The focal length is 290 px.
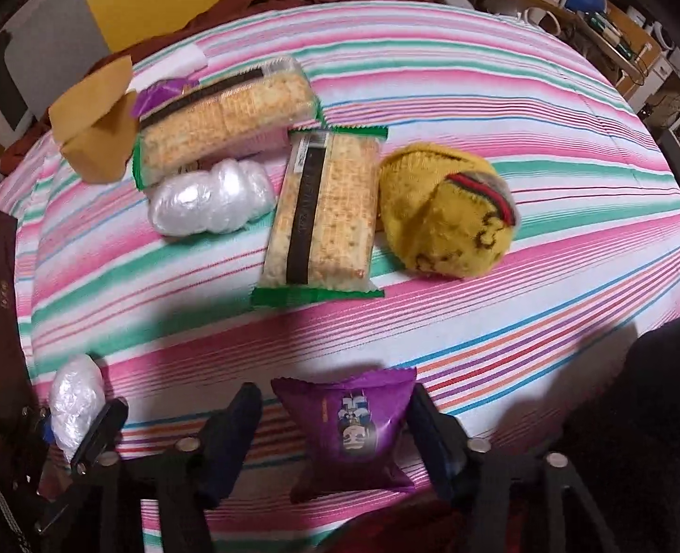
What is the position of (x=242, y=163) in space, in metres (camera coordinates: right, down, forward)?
(-0.050, -0.060, 0.137)

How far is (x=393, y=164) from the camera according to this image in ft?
0.446

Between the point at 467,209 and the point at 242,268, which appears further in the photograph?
the point at 242,268

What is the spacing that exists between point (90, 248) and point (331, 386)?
0.200 meters

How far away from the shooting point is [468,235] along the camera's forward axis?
0.100 metres

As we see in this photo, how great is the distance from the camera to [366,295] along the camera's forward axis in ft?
0.437

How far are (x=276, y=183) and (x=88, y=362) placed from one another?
6.03 inches

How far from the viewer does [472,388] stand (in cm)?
12.3

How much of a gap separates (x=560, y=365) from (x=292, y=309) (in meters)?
0.154

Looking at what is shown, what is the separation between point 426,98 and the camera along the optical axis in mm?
184

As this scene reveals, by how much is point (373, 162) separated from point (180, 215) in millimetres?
99

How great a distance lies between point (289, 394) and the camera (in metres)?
0.097

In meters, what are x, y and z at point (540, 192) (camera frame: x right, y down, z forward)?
(0.138, -0.062, 0.159)

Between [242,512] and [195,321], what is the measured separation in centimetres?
10.7

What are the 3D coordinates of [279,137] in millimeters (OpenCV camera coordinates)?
(-32, -75, 139)

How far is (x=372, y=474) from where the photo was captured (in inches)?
3.41

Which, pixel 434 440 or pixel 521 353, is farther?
pixel 521 353

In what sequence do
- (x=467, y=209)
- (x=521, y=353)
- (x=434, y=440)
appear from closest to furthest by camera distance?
(x=434, y=440)
(x=467, y=209)
(x=521, y=353)

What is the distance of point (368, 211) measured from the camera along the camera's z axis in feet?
0.433

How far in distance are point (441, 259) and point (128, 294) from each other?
0.571 feet

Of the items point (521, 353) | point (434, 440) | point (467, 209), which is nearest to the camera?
point (434, 440)

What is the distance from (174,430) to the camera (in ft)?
0.392

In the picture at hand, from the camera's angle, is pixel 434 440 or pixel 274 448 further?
pixel 274 448
